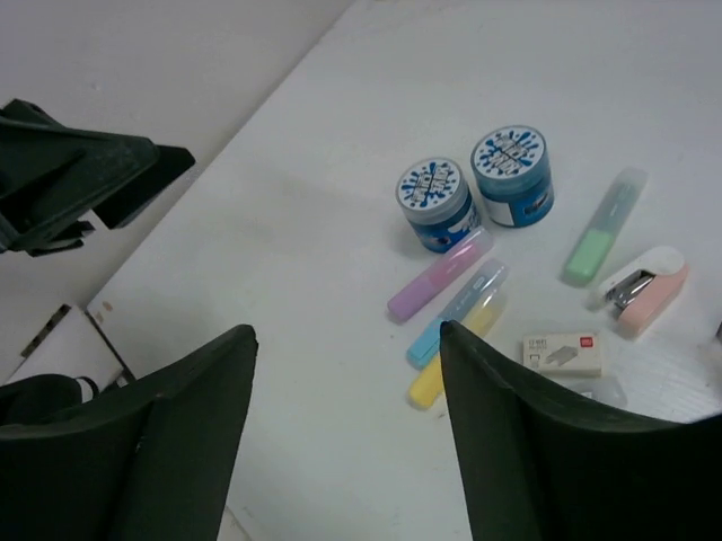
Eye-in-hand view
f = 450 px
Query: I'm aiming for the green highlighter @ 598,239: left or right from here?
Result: right
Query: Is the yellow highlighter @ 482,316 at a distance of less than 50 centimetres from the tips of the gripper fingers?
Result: yes
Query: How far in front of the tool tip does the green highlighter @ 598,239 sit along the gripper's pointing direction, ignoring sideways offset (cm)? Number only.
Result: 17.5
